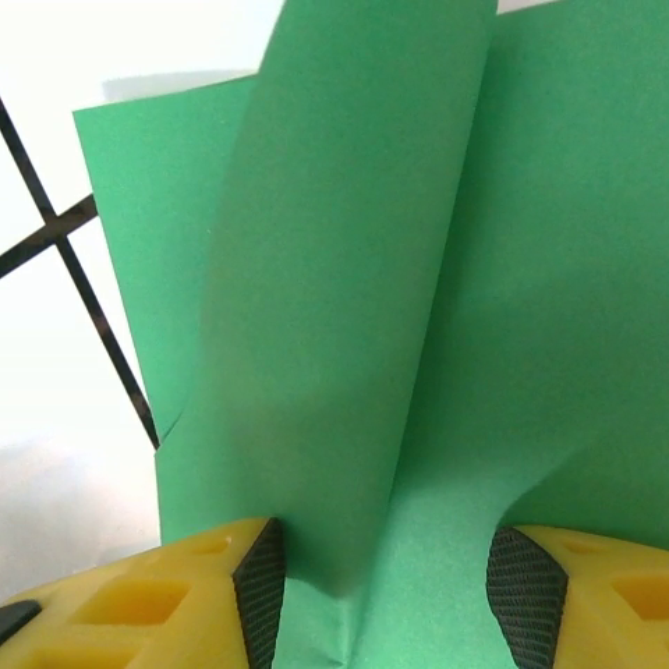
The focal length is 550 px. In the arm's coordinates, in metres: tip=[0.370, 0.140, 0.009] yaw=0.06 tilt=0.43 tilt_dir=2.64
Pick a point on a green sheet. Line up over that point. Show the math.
Green sheet: at (556, 407)
Going straight down, the gripper lands at: (403, 537)
Gap right in the picture ≈ 0.025 m
Gap up in the picture ≈ 0.027 m
Picture right, in the arm's axes = (cos(yaw), sin(yaw)) = (cos(0.06), sin(0.06)) = (0.998, 0.060)
Picture up, in the arm's axes = (-sin(yaw), cos(yaw)) = (-0.060, 0.998)
Move = gap right × picture right + gap up × picture up = 0.025 × (0.998, 0.060) + 0.027 × (-0.060, 0.998) = (0.023, 0.028) m
Goal = tip + move = (0.370, 0.140) + (0.023, 0.028) = (0.393, 0.168) m
Distance to move = √(0.023² + 0.028²) = 0.036 m
Lined up before the move (within 0.02 m)? 0.036 ≥ 0.02, so no
